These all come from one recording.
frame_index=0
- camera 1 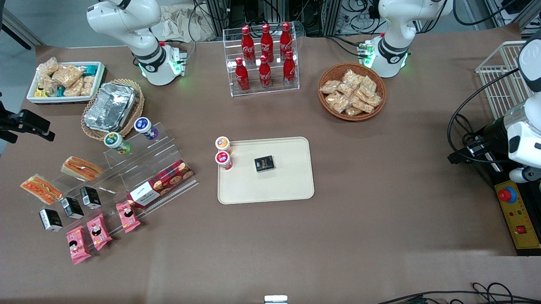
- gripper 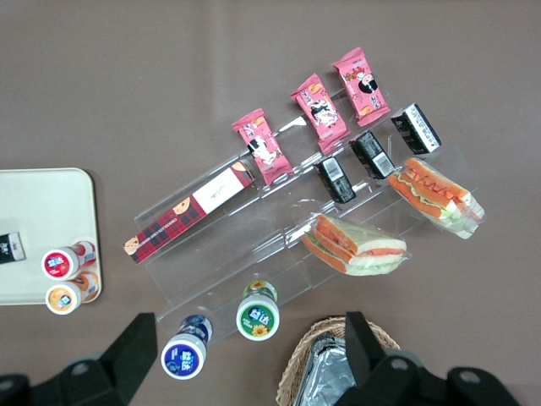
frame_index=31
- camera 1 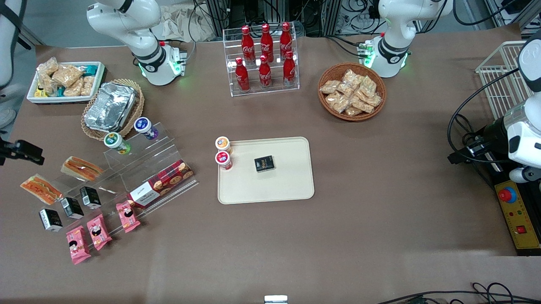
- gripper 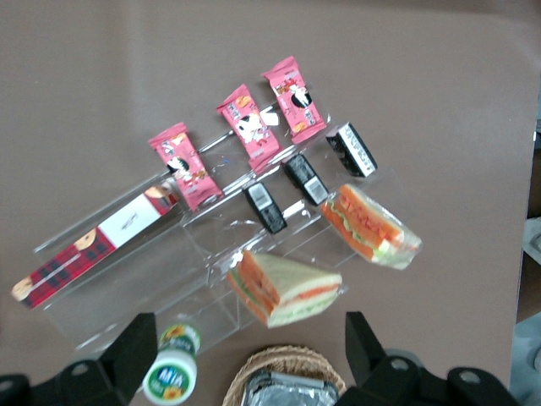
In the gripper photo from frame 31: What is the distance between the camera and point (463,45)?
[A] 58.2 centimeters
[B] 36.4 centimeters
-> [A] 58.2 centimeters
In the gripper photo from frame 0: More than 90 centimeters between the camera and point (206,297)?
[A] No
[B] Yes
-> [A] No
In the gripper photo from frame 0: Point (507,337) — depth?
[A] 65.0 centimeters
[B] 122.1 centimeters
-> [A] 65.0 centimeters
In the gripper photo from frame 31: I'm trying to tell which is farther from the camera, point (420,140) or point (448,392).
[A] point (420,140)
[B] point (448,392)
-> [A] point (420,140)
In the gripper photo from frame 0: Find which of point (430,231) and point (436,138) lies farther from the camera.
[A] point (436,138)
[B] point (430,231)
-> [B] point (430,231)
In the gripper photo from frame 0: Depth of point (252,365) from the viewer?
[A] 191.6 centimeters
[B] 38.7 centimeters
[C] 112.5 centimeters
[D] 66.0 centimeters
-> [D] 66.0 centimeters
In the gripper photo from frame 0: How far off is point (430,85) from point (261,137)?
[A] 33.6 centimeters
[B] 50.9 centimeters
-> [A] 33.6 centimeters
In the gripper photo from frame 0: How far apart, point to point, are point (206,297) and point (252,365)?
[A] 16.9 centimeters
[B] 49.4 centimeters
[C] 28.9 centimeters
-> [A] 16.9 centimeters
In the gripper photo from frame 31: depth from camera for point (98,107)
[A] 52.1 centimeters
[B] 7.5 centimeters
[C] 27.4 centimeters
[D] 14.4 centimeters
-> [A] 52.1 centimeters
